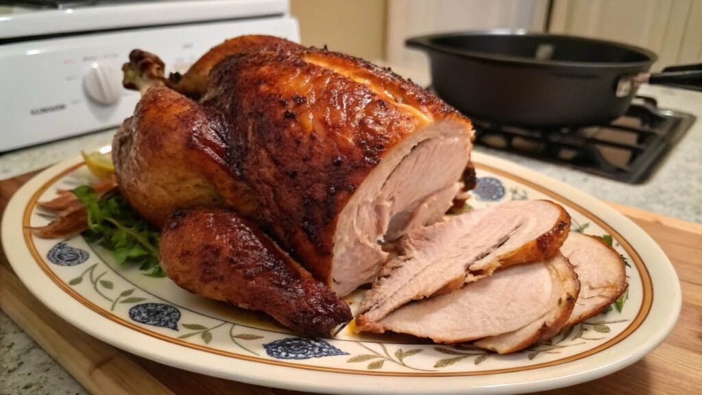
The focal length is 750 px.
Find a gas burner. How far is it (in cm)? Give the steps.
Pixel: (598, 142)
Endpoints: (478, 142), (689, 128)
Span in pixels = √((689 - 478)² + (142 - 128)²) = 211 px
True span ≈ 21.0 cm
Distance = focal length · true span / span in pixels = 750 · 21.0 / 211 = 74.6 cm
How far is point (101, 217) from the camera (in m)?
0.519
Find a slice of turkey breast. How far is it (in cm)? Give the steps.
Pixel: (464, 253)
Endpoints: (360, 306), (563, 210)
Span in pixels = √((563 - 360)² + (306 - 210)²) = 225 px
True span ≈ 14.0 cm
Distance = focal length · true span / span in pixels = 750 · 14.0 / 225 = 46.7 cm
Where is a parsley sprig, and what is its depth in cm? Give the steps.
Pixel: (120, 230)
Endpoints: (77, 188), (164, 275)
Span in pixels = √((164 - 77)² + (275 - 188)²) = 123 px
True span ≈ 8.5 cm
Distance = focal length · true span / span in pixels = 750 · 8.5 / 123 = 51.8 cm
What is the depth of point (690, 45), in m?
1.019
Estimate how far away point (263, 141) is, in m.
0.452
